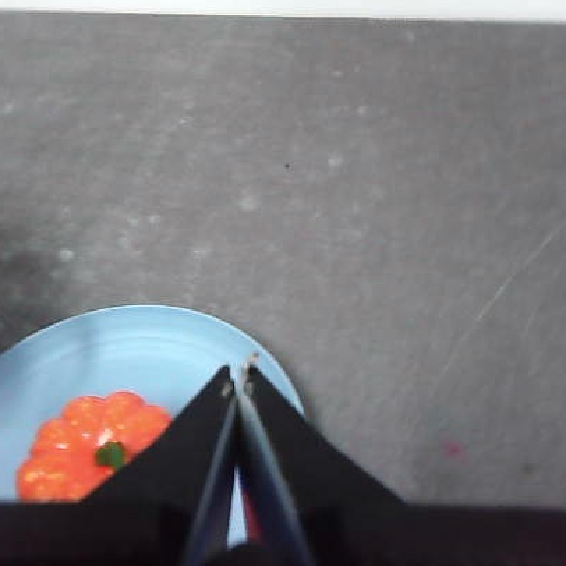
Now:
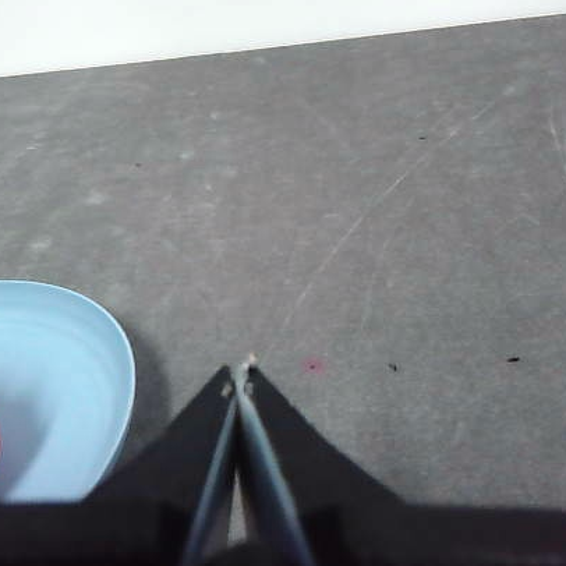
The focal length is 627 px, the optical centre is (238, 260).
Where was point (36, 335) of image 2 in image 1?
[209, 363]
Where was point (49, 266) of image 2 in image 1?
[211, 280]
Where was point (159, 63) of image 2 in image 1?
[302, 21]
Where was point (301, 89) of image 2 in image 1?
[453, 90]
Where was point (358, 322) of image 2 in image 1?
[499, 408]
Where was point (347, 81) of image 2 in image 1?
[502, 87]
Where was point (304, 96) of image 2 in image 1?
[455, 101]
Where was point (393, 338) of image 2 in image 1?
[530, 433]
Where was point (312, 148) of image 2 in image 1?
[462, 178]
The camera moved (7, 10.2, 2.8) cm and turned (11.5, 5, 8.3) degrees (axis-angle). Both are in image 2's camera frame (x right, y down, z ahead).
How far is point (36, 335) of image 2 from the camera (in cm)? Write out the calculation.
Same point in image 1: (209, 363)
Lens distortion: small
With the camera's turn undone = (209, 363) rotated by (-11.5, -5, -8.3) degrees = (176, 507)
Shift in y = 507 − 335 = 172 px
Pixels from centre = 507 − 260 = 247 px
Depth = (focal length × move down − pixels from centre × move ahead) ÷ shift = (627 × 10.2 − 247 × 2.8) ÷ 172 = (6395.4 − 691.6) ÷ 172 = 5703.8 ÷ 172 = 33.2 cm
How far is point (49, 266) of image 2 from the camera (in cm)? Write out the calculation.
Same point in image 1: (211, 280)
Lens distortion: small
With the camera's turn undone = (211, 280) rotated by (-11.5, -5, -8.3) degrees = (167, 417)
Shift in y = 417 − 266 = 151 px
Pixels from centre = 417 − 260 = 157 px
Depth = (focal length × move down − pixels from centre × move ahead) ÷ shift = (627 × 10.2 − 157 × 2.8) ÷ 151 = (6395.4 − 439.6) ÷ 151 = 5955.8 ÷ 151 = 39.4 cm
